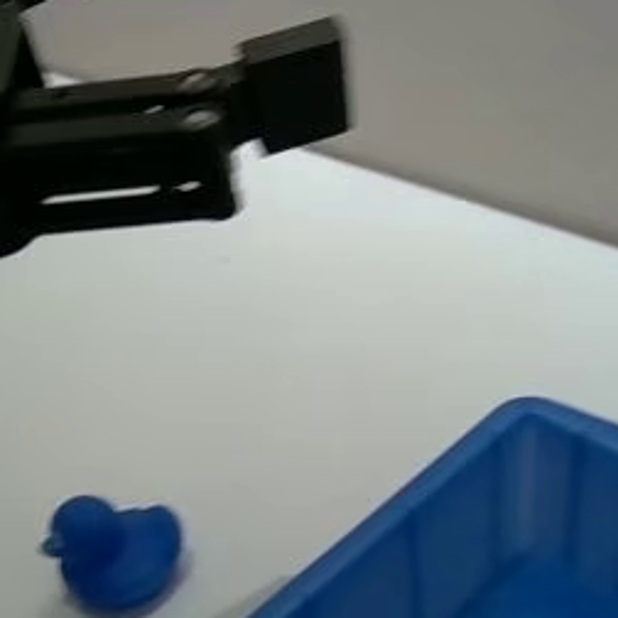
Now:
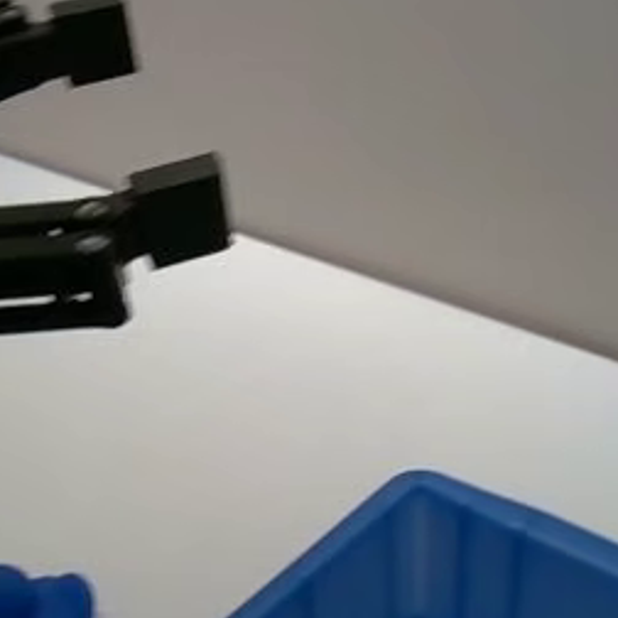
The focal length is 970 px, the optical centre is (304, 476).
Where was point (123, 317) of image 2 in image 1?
[232, 209]
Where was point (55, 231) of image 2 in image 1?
[154, 108]
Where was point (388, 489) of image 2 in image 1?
[495, 418]
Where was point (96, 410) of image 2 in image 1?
[181, 340]
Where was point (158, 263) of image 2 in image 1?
[269, 149]
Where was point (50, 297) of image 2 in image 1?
[152, 188]
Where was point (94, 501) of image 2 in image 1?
[180, 433]
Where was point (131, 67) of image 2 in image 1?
out of view
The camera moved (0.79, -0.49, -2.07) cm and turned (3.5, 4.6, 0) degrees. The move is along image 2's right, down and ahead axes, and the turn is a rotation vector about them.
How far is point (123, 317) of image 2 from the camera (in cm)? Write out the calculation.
Match in image 1: (232, 209)
Lens distortion: small
Without the rotation = (232, 209) rotated by (-3.5, -4.6, 0) degrees = (155, 270)
Parallax in y = 270 - 317 = -47 px
Pixels from centre = 270 - 476 = -206 px
Depth = (focal length * move down - pixels from centre * move ahead) / parallax = (970 * (-0.49) - (-206) * (-2.07)) / (-47) = (-475.3 - 426.42) / (-47) = -901.72 / (-47) = 19.2 cm
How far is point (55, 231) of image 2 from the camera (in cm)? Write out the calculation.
Match in image 1: (154, 108)
Lens distortion: small
Without the rotation = (154, 108) rotated by (-3.5, -4.6, 0) degrees = (77, 169)
Parallax in y = 169 - 231 = -62 px
Pixels from centre = 169 - 476 = -307 px
Depth = (focal length * move down - pixels from centre * move ahead) / parallax = (970 * (-0.49) - (-307) * (-2.07)) / (-62) = (-475.3 - 635.49) / (-62) = -1110.79 / (-62) = 17.9 cm
